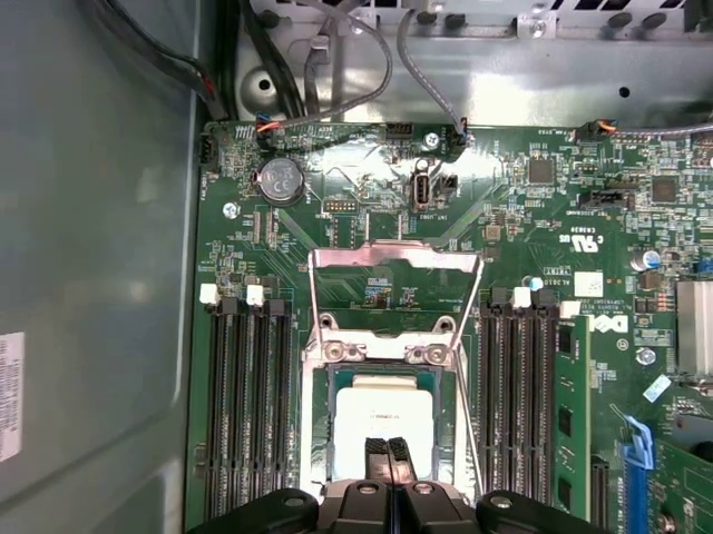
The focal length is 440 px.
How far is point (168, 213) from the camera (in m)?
0.187
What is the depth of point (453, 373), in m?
0.201
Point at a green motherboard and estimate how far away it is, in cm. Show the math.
Position in the image: (565, 217)
Endpoints: (192, 325), (676, 330)
Size in the image = sqrt((676 - 192)^2 + (330 - 325)^2) = 484 px
Physical size ≈ 22.4 cm
Distance from the camera = focal length * physical size / size in the image = 440 * 22.4 / 484 = 20.4 cm
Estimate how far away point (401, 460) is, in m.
0.132
